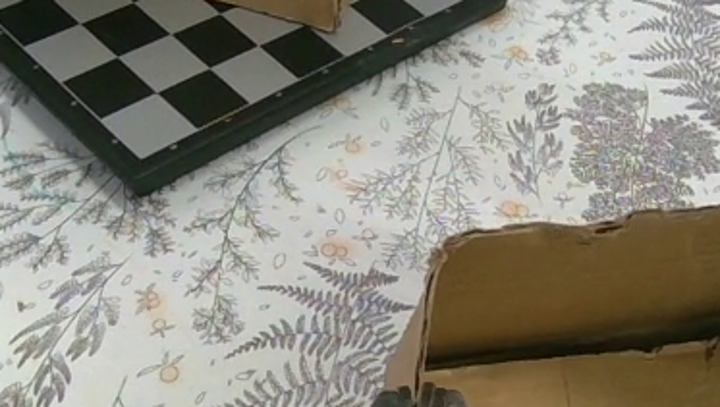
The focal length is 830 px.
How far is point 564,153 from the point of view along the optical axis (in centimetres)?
51.0

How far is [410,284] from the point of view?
1.406 feet

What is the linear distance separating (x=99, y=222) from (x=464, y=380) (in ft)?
0.99

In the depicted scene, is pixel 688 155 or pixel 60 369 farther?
pixel 688 155

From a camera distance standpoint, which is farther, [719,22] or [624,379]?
[719,22]

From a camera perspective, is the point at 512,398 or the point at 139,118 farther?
the point at 139,118

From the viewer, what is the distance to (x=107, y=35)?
0.50 metres

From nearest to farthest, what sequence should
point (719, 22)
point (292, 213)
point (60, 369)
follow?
point (60, 369) < point (292, 213) < point (719, 22)

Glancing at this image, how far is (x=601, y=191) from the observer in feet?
1.61

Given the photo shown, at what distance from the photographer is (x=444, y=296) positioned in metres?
0.16

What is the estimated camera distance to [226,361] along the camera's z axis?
38.6cm

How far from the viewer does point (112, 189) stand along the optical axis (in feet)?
1.47

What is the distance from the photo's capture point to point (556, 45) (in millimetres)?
584

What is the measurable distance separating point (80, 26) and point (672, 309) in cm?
41.5

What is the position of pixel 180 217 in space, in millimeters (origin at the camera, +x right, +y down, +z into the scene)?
(-91, 8, 442)

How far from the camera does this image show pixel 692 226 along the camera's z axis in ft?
0.51

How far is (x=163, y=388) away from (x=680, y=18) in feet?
1.55

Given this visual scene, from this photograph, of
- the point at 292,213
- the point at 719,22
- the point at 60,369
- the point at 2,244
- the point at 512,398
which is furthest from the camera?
the point at 719,22

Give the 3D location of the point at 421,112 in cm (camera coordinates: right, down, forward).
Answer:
(3.9, -5.4, 51.9)

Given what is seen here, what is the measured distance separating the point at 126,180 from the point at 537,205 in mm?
225

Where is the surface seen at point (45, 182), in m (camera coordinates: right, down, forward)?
(-0.161, -0.009, 0.447)

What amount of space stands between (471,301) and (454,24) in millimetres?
421

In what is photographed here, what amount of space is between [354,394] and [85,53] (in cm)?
24.9
